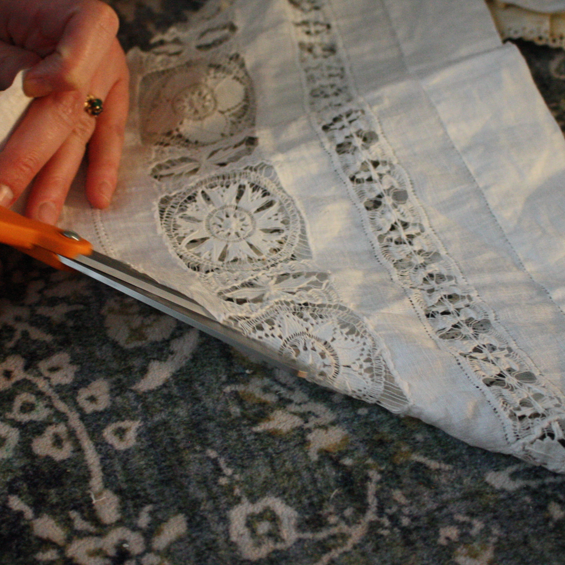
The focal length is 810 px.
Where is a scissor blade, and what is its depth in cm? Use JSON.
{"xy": [170, 304], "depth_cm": 29.1}
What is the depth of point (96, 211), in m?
0.33
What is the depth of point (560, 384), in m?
0.28
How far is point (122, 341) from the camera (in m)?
0.31
